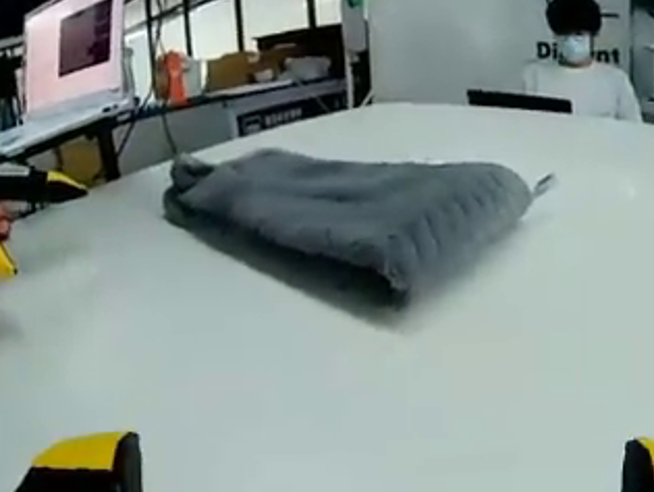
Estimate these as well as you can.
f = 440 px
- Find how much deeper the lit monitor at pixel (73, 40) is than the spot at (187, 281) in this image. Use inches. Roughly is fine. Tell me briefly.
- 12 in more distance.
- What's the distance between the spot at (596, 127) and the lit monitor at pixel (73, 40)? Use inches. Roughly is fine. Tell me briefly.
- Straight line: 39 in.
- Find the real distance, not the image one, between the spot at (262, 117) and the spot at (187, 281). Use inches. Roughly is fine. Tell me briefly.
- It's about 86 in.
